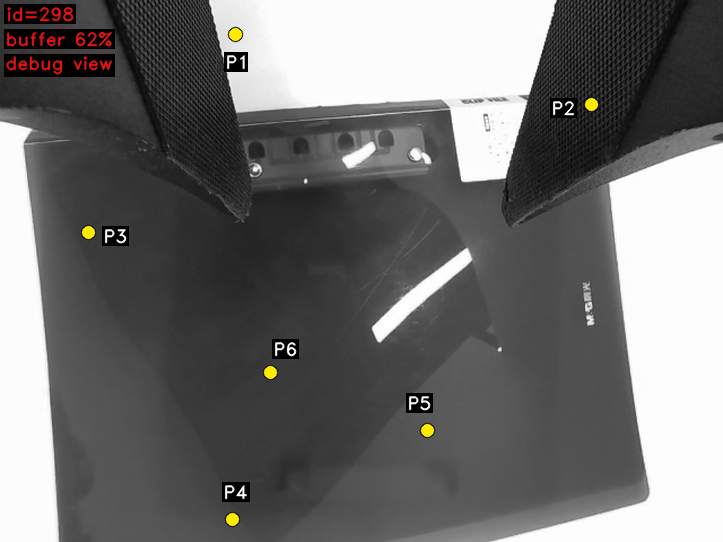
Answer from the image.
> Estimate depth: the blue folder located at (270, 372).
Around 22.9 centimeters
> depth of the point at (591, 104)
Around 9.4 centimeters
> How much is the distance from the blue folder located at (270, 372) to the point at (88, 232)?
Around 11.7 centimeters
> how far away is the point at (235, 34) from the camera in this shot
Around 24.7 centimeters
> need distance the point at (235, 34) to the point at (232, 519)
Around 26.0 centimeters
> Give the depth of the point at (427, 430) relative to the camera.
Around 23.8 centimeters
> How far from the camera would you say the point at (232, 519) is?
Around 22.1 centimeters
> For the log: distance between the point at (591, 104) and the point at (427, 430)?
Around 19.0 centimeters
